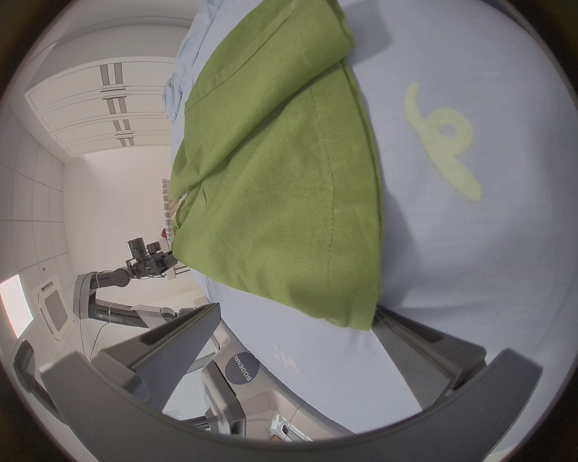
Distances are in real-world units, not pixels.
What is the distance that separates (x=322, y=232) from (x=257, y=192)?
57 mm

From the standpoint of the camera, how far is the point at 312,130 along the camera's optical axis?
74mm

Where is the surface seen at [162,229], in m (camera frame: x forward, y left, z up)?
(2.343, 2.281, 0.016)

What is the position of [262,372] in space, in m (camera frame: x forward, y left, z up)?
(0.231, 0.051, -0.270)

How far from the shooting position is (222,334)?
36.3cm

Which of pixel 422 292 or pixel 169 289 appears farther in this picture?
pixel 169 289

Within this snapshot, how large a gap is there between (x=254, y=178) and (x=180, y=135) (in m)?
0.651

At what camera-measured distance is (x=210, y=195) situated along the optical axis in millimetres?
189

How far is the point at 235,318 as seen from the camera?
0.258 metres

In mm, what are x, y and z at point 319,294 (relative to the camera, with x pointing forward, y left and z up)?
(85, -18, -37)

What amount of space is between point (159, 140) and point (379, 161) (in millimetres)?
2618

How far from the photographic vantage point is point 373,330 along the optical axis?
71 mm

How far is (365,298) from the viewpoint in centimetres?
6.9

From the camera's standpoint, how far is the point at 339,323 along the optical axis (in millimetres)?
80

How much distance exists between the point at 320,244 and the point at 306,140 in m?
0.058

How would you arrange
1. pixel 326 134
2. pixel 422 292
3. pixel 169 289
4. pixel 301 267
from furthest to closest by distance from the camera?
pixel 169 289, pixel 301 267, pixel 326 134, pixel 422 292

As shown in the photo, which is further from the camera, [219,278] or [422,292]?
[219,278]

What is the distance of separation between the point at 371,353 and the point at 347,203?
0.285ft

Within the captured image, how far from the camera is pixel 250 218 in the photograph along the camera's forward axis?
0.398 ft

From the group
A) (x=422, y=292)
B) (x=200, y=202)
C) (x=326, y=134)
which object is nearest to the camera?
(x=422, y=292)

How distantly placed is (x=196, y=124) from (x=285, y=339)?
275 mm

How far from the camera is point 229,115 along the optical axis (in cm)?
11.5

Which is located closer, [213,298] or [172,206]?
[213,298]
